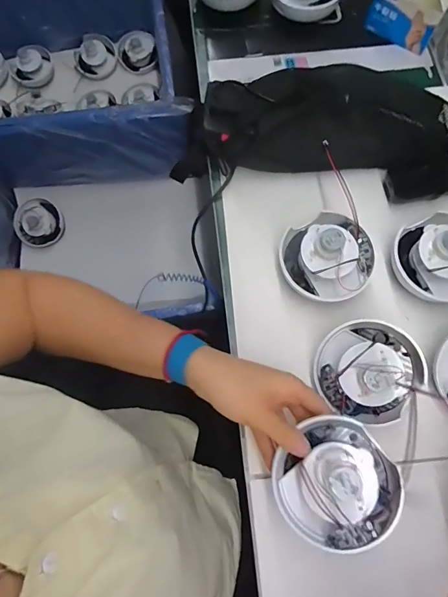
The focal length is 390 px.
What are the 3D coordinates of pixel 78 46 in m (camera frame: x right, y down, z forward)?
(-0.390, -0.676, 1.052)

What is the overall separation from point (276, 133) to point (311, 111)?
0.154 feet

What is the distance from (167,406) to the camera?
1.772 feet

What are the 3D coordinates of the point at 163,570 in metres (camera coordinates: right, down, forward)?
(-0.041, 0.185, 0.267)

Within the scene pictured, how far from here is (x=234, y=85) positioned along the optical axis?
1.670 feet

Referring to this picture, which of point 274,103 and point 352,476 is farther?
point 274,103

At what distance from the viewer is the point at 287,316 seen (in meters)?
0.472

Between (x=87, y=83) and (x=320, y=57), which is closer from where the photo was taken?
(x=320, y=57)

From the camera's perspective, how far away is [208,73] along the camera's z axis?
0.582m

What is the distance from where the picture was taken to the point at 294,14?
1.911ft

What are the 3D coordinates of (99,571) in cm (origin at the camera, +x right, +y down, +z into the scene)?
(-7.8, 17.0, 24.4)

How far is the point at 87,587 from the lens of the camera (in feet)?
0.771

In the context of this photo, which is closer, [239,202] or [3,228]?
[239,202]

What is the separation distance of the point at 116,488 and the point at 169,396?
24.8 centimetres

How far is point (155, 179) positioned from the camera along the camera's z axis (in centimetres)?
93.8

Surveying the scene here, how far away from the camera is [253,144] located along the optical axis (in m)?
0.486

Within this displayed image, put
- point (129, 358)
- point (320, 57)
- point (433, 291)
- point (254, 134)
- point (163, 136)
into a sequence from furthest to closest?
point (163, 136), point (320, 57), point (254, 134), point (433, 291), point (129, 358)

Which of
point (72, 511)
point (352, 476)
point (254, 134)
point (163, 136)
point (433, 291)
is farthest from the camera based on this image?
point (163, 136)

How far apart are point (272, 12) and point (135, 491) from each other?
684 mm

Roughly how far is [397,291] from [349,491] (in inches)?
9.79

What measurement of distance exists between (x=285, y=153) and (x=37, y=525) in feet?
1.462

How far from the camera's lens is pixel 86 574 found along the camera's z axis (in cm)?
24.0

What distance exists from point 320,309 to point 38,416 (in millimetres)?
312
